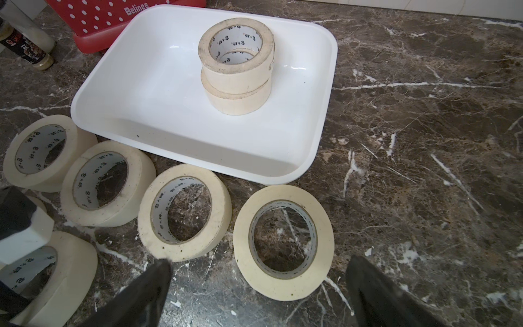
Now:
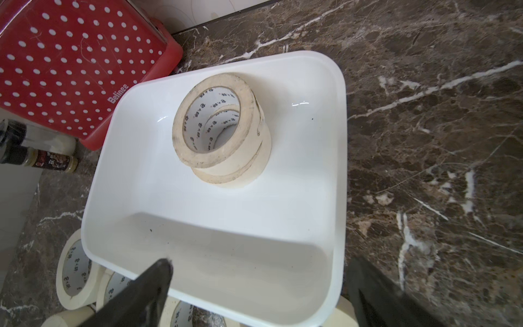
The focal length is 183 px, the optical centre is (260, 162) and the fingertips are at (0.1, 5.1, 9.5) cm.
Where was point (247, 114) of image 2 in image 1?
[267, 48]
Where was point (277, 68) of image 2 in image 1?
[294, 31]
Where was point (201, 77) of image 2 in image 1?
[231, 16]
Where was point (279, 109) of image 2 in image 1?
[281, 68]
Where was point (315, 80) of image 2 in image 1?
[316, 51]
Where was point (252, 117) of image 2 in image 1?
[270, 51]
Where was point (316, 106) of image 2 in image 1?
[311, 72]
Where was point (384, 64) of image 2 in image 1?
[358, 63]
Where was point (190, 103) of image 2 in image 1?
[219, 30]
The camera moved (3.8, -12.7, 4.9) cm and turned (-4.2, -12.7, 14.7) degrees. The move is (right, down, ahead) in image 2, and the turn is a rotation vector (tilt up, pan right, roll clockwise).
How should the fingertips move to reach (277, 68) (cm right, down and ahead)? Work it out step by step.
Same point in image 1: (294, 31)
Lens distortion: small, but non-square pixels can throw off triangulation
Depth ≈ 21.4 cm
Right of the camera ≈ 2.0 cm
Down from the camera ≈ -10.2 cm
From the fingertips = (right, down, depth) - fingertips = (2.0, -10.2, 21.4) - (0.1, 5.1, 9.5) = (1.9, -15.3, 11.9) cm
Between the fingers? no
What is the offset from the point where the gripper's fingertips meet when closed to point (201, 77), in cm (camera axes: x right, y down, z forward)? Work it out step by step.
Same point in image 1: (231, 16)
Lens distortion: small, but non-square pixels can throw off triangulation
Depth ≈ 25.0 cm
Right of the camera ≈ -8.1 cm
Down from the camera ≈ -10.7 cm
From the fingertips = (right, down, depth) - fingertips = (-8.1, -10.7, 25.0) - (0.1, 5.1, 9.5) = (-8.2, -15.8, 15.5) cm
Between the fingers? no
